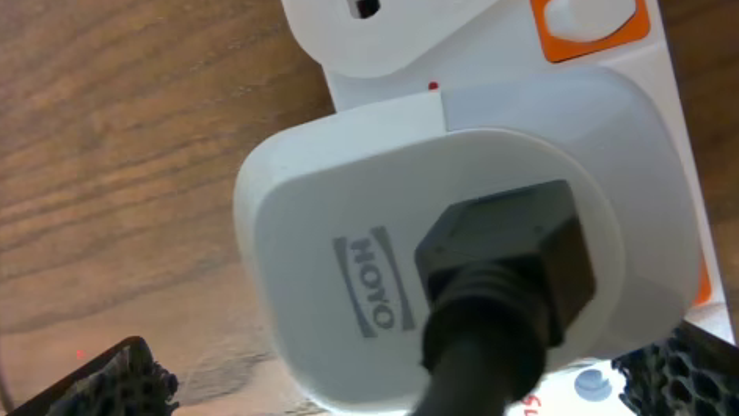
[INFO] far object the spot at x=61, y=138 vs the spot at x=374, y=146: the spot at x=61, y=138
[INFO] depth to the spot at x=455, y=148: 6.9 cm
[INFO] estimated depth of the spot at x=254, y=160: 8.3 cm
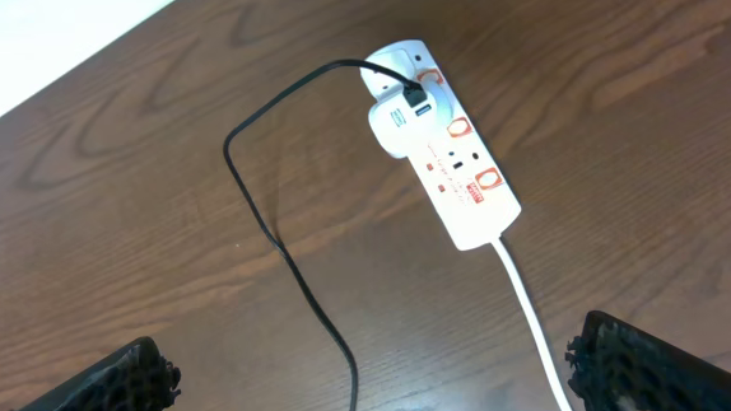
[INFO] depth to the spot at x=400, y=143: 35.4 cm
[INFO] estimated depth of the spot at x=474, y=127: 37.8 cm
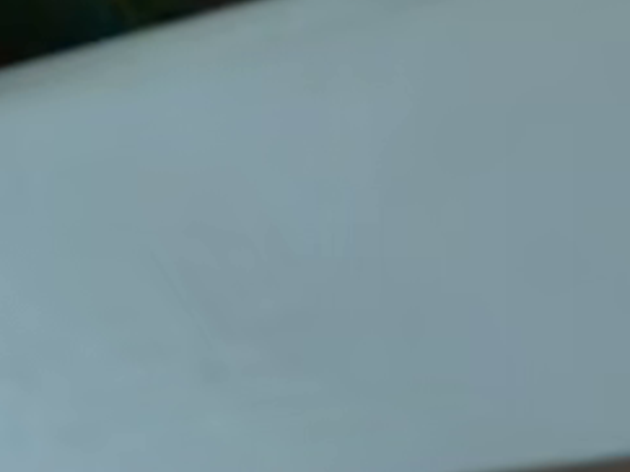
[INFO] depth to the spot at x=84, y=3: 71.9 cm
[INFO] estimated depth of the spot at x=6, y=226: 65.8 cm
